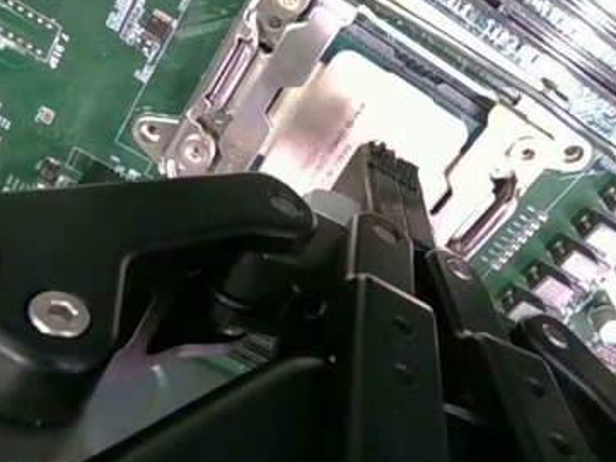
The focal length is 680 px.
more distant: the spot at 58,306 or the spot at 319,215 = the spot at 319,215
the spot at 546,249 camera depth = 18.7 centimetres
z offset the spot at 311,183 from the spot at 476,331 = 6.5 centimetres
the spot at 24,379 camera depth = 6.9 centimetres
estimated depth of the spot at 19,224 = 8.2 centimetres
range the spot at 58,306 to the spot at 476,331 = 6.5 centimetres
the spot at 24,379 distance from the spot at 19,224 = 2.2 centimetres
